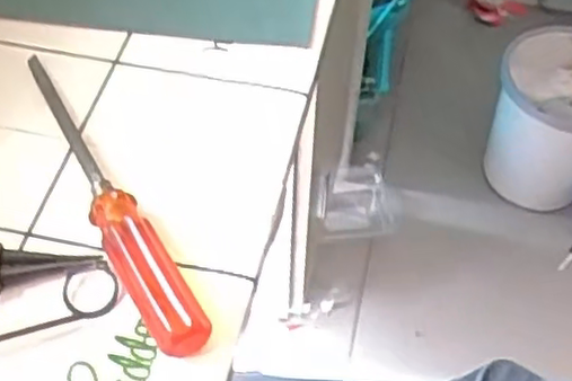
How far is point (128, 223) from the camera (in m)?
0.336
